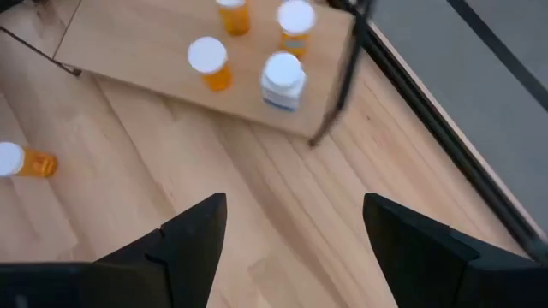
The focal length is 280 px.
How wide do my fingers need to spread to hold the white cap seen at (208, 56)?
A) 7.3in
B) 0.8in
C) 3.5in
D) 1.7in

D)

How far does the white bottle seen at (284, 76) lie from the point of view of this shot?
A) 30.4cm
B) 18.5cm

A)

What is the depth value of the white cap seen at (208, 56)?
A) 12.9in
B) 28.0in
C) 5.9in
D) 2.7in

A)

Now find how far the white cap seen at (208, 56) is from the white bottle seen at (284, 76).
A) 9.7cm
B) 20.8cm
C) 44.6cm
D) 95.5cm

A)

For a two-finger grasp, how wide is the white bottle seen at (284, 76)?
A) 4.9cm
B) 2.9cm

A)

